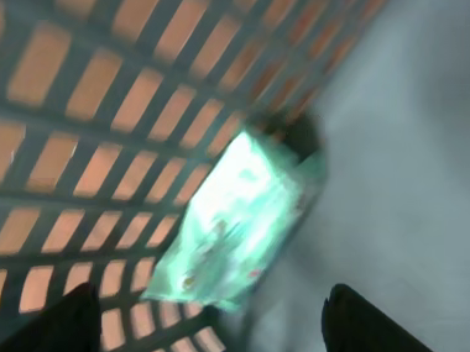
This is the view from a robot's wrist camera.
Q1. Advance the TCP 20 centimetres along its approach direction: would it remain short of the green packet? Answer yes or no.
A1. no

Q2. Would you say the green packet is left or right of the gripper? Tell me briefly.
A2. Compared with the jaws, the green packet is off to the right.

